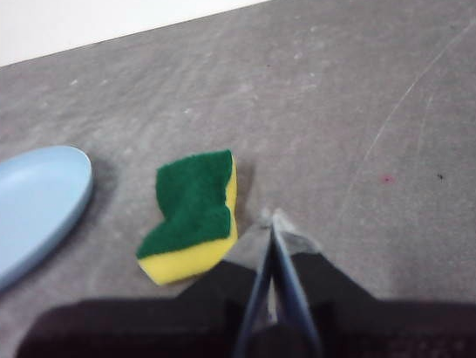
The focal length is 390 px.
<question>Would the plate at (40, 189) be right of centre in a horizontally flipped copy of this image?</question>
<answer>Yes.</answer>
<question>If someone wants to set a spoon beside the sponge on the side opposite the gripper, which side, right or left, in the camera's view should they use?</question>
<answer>Left.</answer>
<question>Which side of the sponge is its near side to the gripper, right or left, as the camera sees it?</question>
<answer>Right.</answer>
